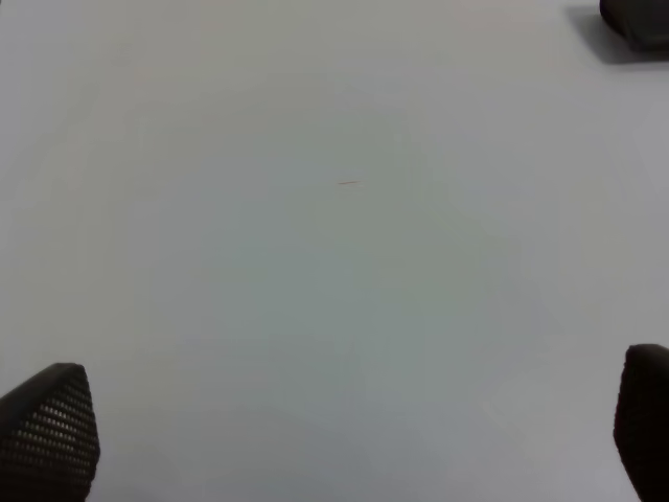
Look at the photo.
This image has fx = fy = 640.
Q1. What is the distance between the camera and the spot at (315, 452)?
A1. Approximately 35.7 cm.

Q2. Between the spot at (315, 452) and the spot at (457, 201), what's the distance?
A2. Looks like 20.0 cm.

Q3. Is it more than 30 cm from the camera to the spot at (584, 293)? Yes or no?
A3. Yes

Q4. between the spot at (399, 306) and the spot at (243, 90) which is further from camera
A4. It would be the spot at (243, 90).

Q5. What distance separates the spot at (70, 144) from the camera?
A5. About 48.7 cm.

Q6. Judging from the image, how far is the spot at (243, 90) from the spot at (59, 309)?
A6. Estimated: 22.2 cm.

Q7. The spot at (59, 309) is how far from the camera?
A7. It's roughly 41.0 cm from the lens.

